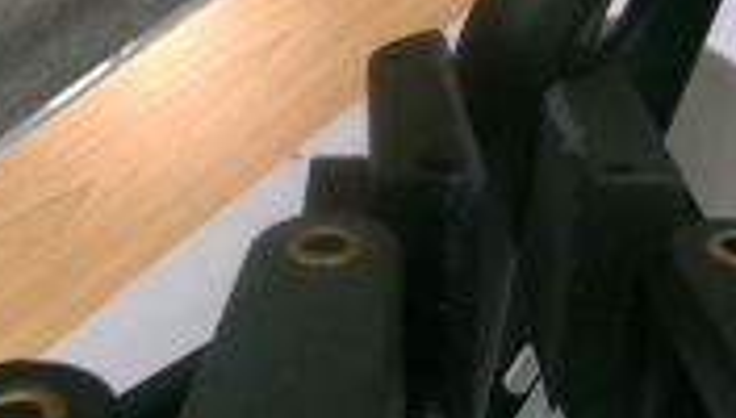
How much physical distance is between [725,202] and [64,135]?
24.3 cm

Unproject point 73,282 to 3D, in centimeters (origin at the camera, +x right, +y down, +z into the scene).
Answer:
(-9.7, 2.4, 30.8)

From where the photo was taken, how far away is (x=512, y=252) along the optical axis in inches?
4.47

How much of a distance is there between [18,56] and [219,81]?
3.518ft

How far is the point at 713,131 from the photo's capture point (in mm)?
186

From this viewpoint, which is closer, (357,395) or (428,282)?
(357,395)

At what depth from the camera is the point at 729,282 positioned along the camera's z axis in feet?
0.245

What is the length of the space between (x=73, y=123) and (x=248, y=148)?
0.072 metres

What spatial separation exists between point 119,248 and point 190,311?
0.056 m

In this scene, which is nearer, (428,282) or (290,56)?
(428,282)

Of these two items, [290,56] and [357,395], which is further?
[290,56]

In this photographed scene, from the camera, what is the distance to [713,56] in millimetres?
173

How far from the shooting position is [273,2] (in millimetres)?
364

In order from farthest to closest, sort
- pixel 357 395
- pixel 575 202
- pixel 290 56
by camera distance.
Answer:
pixel 290 56 → pixel 575 202 → pixel 357 395

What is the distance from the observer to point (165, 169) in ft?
1.073

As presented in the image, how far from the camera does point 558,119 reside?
0.096 metres

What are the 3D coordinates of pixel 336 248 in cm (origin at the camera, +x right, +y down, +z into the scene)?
(-0.3, 0.4, 8.5)

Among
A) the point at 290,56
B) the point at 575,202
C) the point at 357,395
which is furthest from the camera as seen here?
the point at 290,56

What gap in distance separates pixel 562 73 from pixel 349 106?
0.749 ft

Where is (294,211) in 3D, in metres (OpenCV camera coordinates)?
(-0.022, 0.000, 0.283)

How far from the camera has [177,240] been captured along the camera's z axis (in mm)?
310

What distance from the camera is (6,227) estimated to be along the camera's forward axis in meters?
0.326

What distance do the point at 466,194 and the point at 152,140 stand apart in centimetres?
26.4
